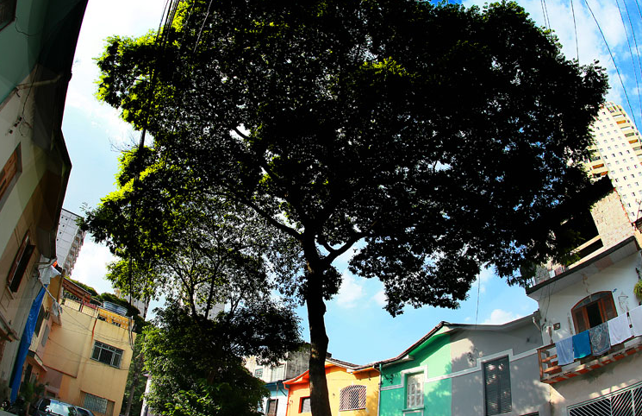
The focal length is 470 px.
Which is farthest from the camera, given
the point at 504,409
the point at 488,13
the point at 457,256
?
the point at 504,409

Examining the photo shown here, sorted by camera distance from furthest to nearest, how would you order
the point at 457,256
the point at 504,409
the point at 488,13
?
the point at 504,409
the point at 457,256
the point at 488,13

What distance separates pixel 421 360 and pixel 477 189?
1316 cm

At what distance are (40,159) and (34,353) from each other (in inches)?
721

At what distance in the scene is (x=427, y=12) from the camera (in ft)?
35.1

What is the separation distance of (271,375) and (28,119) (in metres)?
30.2

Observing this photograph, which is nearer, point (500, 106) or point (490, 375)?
point (500, 106)

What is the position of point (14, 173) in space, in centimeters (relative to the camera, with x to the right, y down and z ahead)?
(-521, -59, 808)

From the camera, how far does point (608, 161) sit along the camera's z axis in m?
13.9

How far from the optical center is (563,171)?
1115 centimetres

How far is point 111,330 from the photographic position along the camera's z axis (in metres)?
31.5

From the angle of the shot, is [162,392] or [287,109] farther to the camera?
[162,392]

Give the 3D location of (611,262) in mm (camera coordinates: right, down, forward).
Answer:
(9349, 1764, 14750)

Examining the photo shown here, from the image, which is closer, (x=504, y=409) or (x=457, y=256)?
(x=457, y=256)

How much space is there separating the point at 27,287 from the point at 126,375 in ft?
67.5

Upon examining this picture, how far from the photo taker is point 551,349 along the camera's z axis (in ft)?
51.3

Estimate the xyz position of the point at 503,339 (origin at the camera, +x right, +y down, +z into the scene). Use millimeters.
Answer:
(7320, 5264, 18324)

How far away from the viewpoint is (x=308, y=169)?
1201 centimetres

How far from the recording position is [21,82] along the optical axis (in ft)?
21.1

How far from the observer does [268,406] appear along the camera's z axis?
33.1 metres

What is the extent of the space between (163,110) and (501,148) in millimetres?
8117

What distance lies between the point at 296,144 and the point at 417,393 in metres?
15.4

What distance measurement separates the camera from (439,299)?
13.3m
